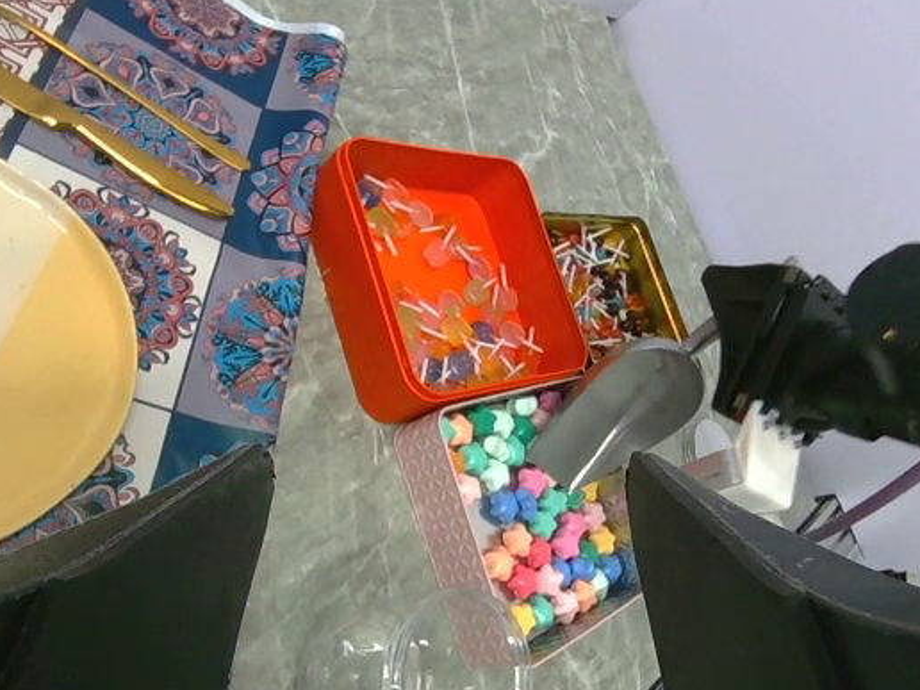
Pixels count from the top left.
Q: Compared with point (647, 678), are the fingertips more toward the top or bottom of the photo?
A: top
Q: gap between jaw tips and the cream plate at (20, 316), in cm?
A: ~28.8 cm
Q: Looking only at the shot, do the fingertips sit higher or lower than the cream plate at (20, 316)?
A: lower
